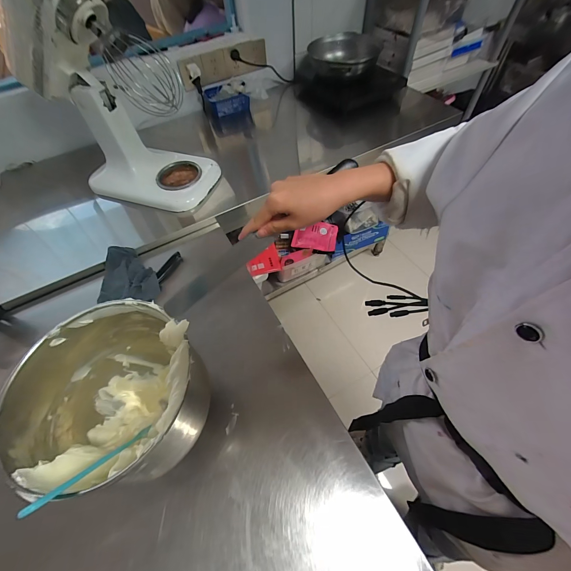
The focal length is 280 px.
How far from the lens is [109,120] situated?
72.6cm

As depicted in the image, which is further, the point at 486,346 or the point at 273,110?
the point at 273,110

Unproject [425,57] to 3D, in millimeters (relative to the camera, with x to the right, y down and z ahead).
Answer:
(527, -863, 1066)

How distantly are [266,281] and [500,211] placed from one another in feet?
3.819

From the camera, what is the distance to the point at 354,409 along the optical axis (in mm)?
1245

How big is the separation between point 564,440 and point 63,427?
0.565m

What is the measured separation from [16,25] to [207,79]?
2.159 feet

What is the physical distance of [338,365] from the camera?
135.5 centimetres

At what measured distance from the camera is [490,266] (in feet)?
0.772

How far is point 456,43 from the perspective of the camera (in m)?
1.135

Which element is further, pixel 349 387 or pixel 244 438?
pixel 349 387

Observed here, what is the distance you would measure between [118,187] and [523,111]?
914 millimetres

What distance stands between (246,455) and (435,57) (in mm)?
1466

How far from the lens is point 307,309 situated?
4.944ft

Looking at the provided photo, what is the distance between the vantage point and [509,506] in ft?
1.026

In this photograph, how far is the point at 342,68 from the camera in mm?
943

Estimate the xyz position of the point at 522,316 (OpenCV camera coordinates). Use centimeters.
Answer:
(15.8, 2.0, 19.6)

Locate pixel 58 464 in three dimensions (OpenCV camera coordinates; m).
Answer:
(-0.261, 0.205, 0.325)

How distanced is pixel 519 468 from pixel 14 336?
0.988m

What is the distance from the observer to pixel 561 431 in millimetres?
199

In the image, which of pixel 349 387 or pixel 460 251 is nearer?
pixel 460 251

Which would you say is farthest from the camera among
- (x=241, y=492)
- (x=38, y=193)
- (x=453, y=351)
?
(x=38, y=193)

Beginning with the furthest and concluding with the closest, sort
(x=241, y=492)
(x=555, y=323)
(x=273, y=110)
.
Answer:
(x=273, y=110) > (x=241, y=492) > (x=555, y=323)
